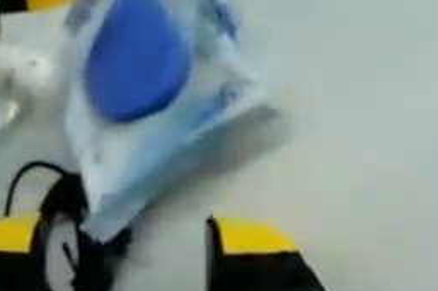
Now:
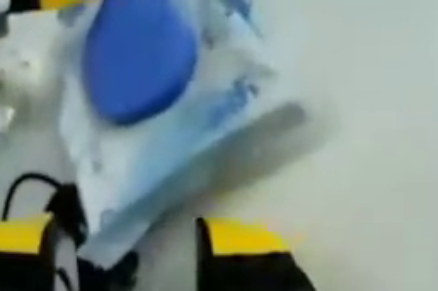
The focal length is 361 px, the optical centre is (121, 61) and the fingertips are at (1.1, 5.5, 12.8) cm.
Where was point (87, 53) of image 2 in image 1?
[91, 59]
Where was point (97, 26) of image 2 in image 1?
[102, 35]
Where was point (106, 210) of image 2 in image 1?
[105, 194]
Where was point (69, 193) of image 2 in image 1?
[71, 181]
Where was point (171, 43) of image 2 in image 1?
[167, 54]
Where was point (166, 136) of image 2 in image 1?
[159, 133]
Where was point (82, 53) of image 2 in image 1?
[86, 59]
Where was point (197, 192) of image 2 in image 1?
[185, 177]
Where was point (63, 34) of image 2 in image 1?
[70, 41]
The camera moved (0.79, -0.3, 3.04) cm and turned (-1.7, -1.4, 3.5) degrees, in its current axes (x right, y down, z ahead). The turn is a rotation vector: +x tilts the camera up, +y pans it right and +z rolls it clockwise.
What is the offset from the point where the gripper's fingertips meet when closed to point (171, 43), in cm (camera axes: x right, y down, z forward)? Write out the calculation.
In image 1: (167, 54)
Lens distortion: small
Corrected for the turn = (167, 54) rotated by (1.7, 1.4, -3.5) degrees = (175, 40)
Disparity in x = 175 - 171 = 4 px, too small to triangulate
Estimated depth ≈ 16.1 cm
Right of the camera = (x - centre x) * depth / focal length = (171 - 121) * 16.1 / 361 = 2.2 cm
Down from the camera = (y - centre y) * depth / focal length = (43 - 61) * 16.1 / 361 = -0.8 cm
From the fingertips = (right, down, depth) - fingertips = (2.2, -0.8, 16.1) - (1.1, 5.5, 12.8) = (1.1, -6.3, 3.3) cm
Between the fingers? no
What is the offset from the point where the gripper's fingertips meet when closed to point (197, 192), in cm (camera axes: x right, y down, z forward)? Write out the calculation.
In image 1: (185, 177)
Lens distortion: significant, but it mostly cancels in the depth
Corrected for the turn = (185, 177) rotated by (1.7, 1.4, -3.5) degrees = (200, 161)
Disparity in y = 161 - 192 = -31 px
Pixels from centre = 161 - 61 = 100 px
Depth = (focal length * move down - pixels from centre * move ahead) / disparity = (361 * (-0.3) - 100 * 3.04) / (-31) = (-108.3 - 304) / (-31) = -412.3 / (-31) = 13.3 cm
Right of the camera ≈ 3.0 cm
Down from the camera ≈ 5.2 cm
From the fingertips = (right, down, depth) - fingertips = (3.0, 5.2, 13.3) - (1.1, 5.5, 12.8) = (1.9, -0.3, 0.5) cm
Between the fingers? maybe
